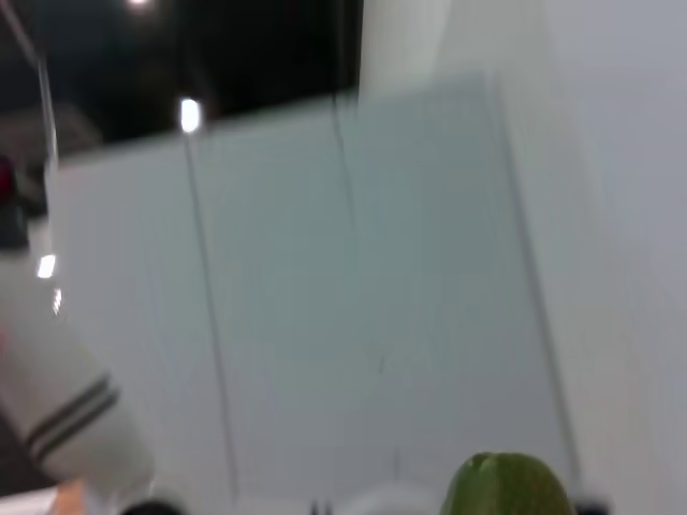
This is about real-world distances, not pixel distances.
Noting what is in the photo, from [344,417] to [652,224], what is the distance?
651 millimetres

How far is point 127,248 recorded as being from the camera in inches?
50.52

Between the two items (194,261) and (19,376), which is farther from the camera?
(194,261)

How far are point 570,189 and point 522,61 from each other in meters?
0.26

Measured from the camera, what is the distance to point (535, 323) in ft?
4.02

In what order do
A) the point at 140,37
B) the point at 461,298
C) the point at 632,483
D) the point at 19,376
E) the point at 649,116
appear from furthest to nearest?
1. the point at 140,37
2. the point at 461,298
3. the point at 632,483
4. the point at 649,116
5. the point at 19,376

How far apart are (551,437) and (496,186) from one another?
0.48 meters

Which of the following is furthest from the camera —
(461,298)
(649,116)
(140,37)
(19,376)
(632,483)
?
(140,37)

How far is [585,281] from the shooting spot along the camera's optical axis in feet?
3.44

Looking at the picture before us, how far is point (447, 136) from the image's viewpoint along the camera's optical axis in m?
1.27

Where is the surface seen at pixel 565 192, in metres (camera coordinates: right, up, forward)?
(0.351, 0.110, 1.067)

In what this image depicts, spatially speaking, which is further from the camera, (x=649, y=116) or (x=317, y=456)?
(x=317, y=456)

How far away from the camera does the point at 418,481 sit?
119.9 centimetres

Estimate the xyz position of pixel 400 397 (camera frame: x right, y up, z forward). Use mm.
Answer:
(95, -259, 1221)

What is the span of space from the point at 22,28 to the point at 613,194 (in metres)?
4.05

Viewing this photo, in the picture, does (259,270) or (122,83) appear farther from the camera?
(122,83)

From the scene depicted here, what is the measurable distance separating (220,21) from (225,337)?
3.35 m

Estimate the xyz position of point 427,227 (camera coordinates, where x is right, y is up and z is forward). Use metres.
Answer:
(0.150, 0.062, 1.256)

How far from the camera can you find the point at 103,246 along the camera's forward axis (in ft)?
4.22

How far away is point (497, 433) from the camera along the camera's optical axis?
3.961 ft

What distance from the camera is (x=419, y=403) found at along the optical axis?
3.998 ft

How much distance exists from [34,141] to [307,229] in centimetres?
354.6

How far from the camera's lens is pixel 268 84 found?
4246 mm
